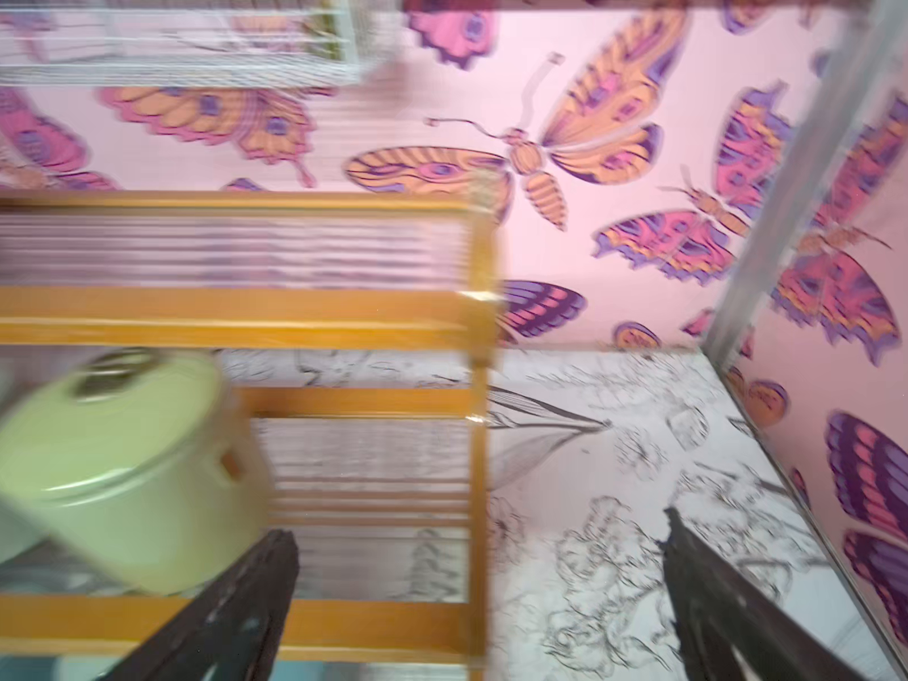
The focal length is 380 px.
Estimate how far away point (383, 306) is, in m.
0.13
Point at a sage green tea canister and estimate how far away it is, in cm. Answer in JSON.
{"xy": [124, 457], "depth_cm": 14.4}
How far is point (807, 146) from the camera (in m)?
0.40
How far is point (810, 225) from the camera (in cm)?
42.4
